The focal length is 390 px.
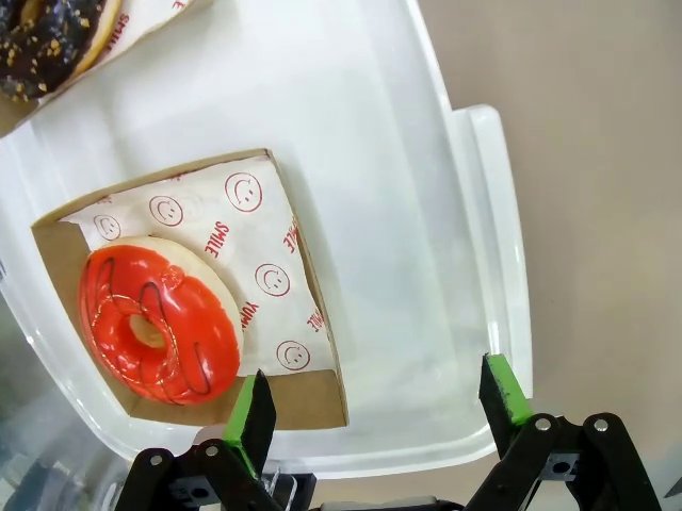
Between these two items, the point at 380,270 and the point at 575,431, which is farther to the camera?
the point at 380,270

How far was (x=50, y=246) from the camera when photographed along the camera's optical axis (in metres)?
0.163

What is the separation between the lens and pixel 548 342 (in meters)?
0.183

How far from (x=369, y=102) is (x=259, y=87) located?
0.142 ft

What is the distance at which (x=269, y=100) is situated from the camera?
0.461 ft

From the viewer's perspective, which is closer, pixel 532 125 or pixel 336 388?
pixel 532 125

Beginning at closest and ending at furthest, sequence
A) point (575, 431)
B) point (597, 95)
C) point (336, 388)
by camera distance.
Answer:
point (575, 431)
point (597, 95)
point (336, 388)

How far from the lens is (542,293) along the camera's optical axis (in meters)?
0.171

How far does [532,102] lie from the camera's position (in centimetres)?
13.7

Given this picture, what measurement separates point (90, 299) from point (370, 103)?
0.162 metres

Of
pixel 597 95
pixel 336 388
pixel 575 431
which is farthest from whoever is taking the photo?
pixel 336 388

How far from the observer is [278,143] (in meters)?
0.148

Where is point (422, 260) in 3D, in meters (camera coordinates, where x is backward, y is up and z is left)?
(-0.167, 0.002, -0.039)

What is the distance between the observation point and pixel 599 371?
193mm

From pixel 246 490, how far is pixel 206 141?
0.126m

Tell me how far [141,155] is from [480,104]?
0.140 m

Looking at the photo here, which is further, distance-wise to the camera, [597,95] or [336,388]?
[336,388]

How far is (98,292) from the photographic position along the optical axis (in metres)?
0.167

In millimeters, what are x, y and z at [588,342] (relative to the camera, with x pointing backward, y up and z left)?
(-184, -45, -145)

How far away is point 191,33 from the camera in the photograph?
5.05 inches

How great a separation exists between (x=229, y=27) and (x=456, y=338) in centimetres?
17.2

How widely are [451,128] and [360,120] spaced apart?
3.5cm

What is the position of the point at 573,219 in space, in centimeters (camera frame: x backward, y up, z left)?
(-15.6, 2.1, -11.2)
